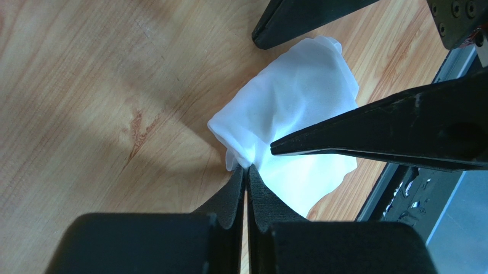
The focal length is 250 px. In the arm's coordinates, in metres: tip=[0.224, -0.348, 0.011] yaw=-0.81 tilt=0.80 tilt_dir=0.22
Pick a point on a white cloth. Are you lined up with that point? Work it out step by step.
White cloth: at (302, 90)
Where the gripper would land if lowered straight down: (242, 168)
Error right in the image ≈ 0.026 m
Error up in the image ≈ 0.048 m
Image right, in the arm's axes = (cos(yaw), sin(yaw)) = (cos(-0.81), sin(-0.81)) = (0.689, -0.724)
Image up, in the arm's axes = (-sin(yaw), cos(yaw)) = (0.724, 0.689)
Move = error right × image right + error up × image up = 0.026 × (0.689, -0.724) + 0.048 × (0.724, 0.689) = (0.053, 0.014) m
New position = tip + move = (0.224, -0.348) + (0.053, 0.014) = (0.277, -0.334) m
Length of the move = √(0.053² + 0.014²) = 0.055 m
Lined up (within 0.02 m)? 0.055 ≥ 0.02, so no
